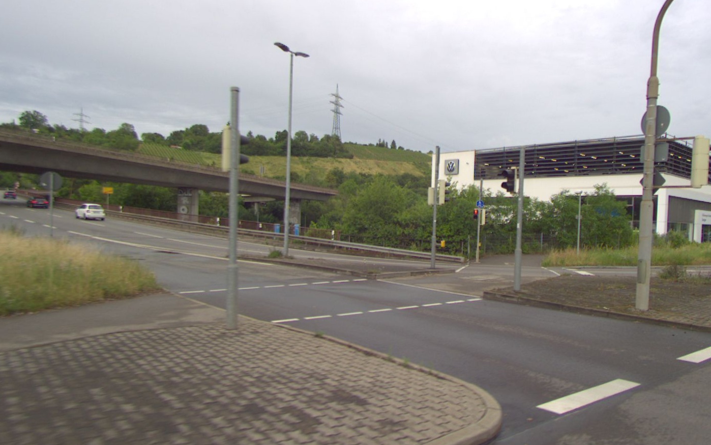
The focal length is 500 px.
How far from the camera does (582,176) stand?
209ft

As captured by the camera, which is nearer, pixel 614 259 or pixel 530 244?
pixel 614 259

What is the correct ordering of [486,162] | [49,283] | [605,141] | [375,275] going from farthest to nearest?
[486,162], [605,141], [375,275], [49,283]

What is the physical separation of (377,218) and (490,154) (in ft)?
165

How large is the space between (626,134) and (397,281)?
2227 inches

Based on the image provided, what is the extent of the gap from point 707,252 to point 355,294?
28067 millimetres

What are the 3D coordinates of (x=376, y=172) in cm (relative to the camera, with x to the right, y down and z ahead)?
(148, -324, 3425)

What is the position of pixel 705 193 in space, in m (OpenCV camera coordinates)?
(46.26, -3.70, 64.11)

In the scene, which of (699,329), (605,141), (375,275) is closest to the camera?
(699,329)

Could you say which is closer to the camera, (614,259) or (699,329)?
(699,329)

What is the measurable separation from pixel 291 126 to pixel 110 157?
71692 mm

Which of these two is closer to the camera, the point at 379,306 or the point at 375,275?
the point at 379,306

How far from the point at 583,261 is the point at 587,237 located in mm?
8505

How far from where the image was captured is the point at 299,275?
15005mm

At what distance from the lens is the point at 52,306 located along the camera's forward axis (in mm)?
8743

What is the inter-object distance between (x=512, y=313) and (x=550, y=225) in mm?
28309

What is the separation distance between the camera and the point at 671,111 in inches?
357

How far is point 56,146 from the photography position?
7362cm

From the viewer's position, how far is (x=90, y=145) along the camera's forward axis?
3119 inches

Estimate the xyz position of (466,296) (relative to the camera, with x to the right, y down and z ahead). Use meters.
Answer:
(2.57, 1.64, 11.51)

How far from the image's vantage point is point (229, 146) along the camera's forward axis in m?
7.29

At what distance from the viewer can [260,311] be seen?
908 centimetres

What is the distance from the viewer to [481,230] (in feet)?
101
